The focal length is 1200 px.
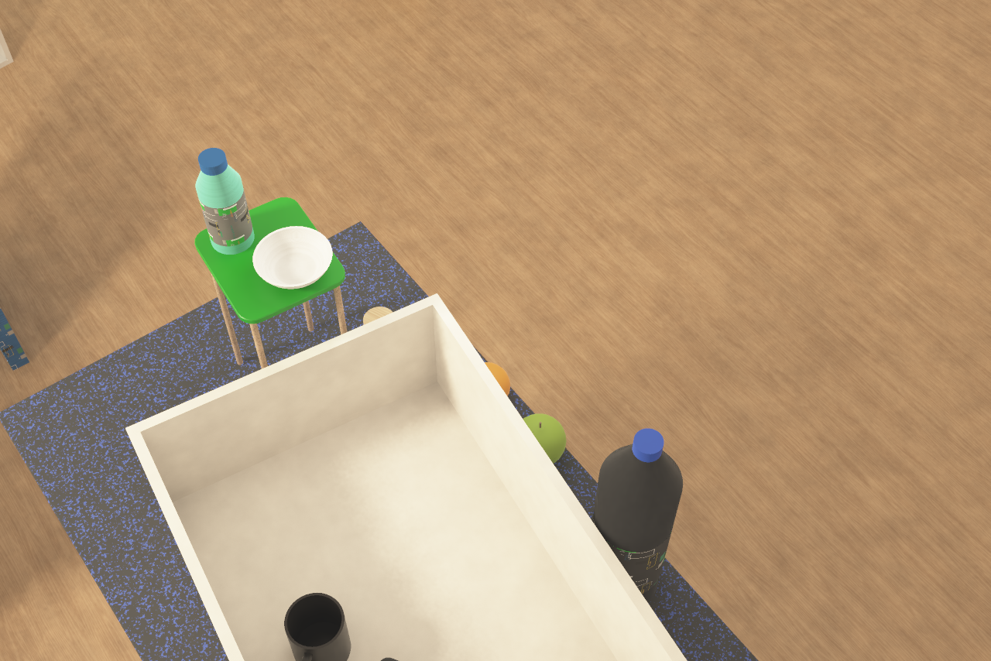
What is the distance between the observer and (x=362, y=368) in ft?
4.914

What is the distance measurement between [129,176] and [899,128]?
1809 mm

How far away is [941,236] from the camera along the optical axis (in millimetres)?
2666

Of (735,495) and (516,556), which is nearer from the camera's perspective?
(516,556)

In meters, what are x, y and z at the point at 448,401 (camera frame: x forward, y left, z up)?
(1.591, 0.062, -0.094)

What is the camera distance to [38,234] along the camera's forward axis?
104.68 inches

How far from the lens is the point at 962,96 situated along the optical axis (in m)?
2.936

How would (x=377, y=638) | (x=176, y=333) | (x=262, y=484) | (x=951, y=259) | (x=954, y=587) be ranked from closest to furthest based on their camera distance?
(x=377, y=638)
(x=262, y=484)
(x=176, y=333)
(x=954, y=587)
(x=951, y=259)

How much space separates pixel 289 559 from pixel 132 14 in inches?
82.62

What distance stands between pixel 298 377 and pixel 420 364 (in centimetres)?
18.1

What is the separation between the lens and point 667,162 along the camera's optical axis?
279.7 cm

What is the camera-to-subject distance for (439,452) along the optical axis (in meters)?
1.544

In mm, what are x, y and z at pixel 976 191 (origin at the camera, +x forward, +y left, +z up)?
(2747, -1097, 317)

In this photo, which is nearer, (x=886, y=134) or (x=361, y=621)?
(x=361, y=621)

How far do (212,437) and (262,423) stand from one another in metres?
0.064

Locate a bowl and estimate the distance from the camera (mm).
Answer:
[293,257], 1405 mm

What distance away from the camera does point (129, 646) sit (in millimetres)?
2094

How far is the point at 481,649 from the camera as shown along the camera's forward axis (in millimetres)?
1388
